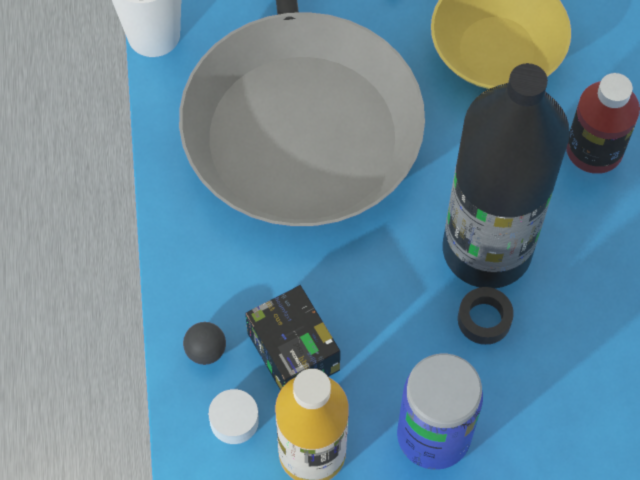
In this image, which is closer: the bottle at [312, 426] or the spot at [134, 214]?
Answer:
bottle at [312, 426]
The spot at [482, 152] or the spot at [155, 48], farther from camera?
Answer:
spot at [155, 48]
Work out how far the box at [292, 337] is from the camera's viewpoint. Give it in metres. Digits only.
Answer:
1.37
Please compute the straight-line distance between the bottle at [312, 426] and the box at [292, 337]. Give it in metres. Digits only.
Answer:
0.14
